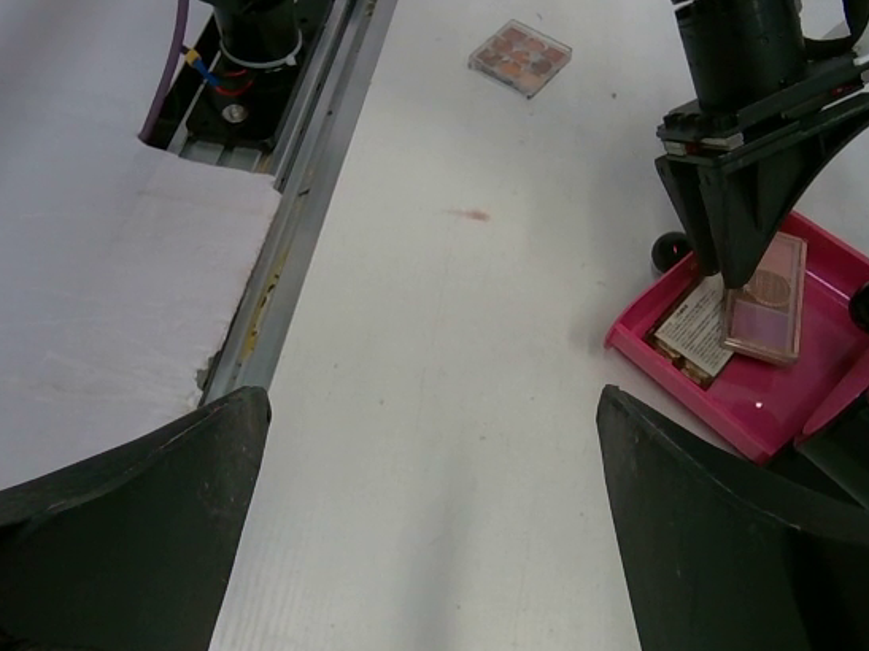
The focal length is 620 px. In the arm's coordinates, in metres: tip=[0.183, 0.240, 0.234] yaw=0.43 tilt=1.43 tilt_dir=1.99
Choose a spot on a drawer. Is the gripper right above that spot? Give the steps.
Drawer: pixel (831, 362)
Going straight down, the gripper lands at: (401, 573)
Error right in the picture ≈ 0.274 m
Error up in the picture ≈ 0.134 m
Picture right, in the arm's axes = (cos(yaw), sin(yaw)) = (cos(0.43), sin(0.43)) = (0.909, 0.417)
Picture up, in the arm's axes = (-sin(yaw), cos(yaw)) = (-0.417, 0.909)
Move = error right × picture right + error up × picture up = 0.274 × (0.909, 0.417) + 0.134 × (-0.417, 0.909) = (0.193, 0.236) m
Target = tip + move = (0.183, 0.240) + (0.193, 0.236) = (0.376, 0.476) m
Length of the move = √(0.193² + 0.236²) = 0.305 m
Lined up (within 0.02 m)? 0.305 ≥ 0.02, so no
